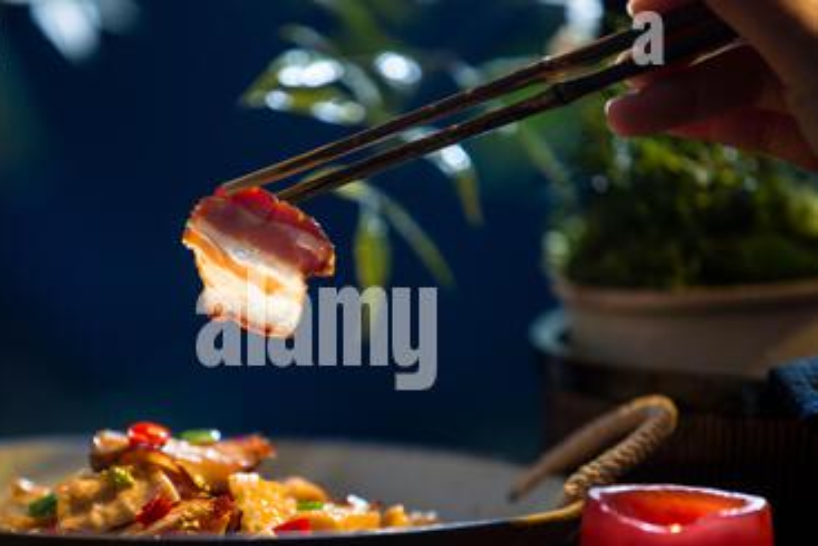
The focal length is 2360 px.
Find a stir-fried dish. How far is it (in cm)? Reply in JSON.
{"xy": [183, 493], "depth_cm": 89.5}
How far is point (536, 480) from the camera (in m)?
0.990
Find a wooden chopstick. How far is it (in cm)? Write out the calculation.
Position in the image: (511, 114)
Edge pixels: (284, 199), (734, 34)
Size in the image = √((734 − 284)² + (199 − 34)²) = 479 px
Real size ≈ 16.6 cm
Distance = focal length × real size ÷ size in the image = 2360 × 16.6 ÷ 479 = 81.8 cm
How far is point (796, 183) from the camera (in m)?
1.213
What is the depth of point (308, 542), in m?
0.784
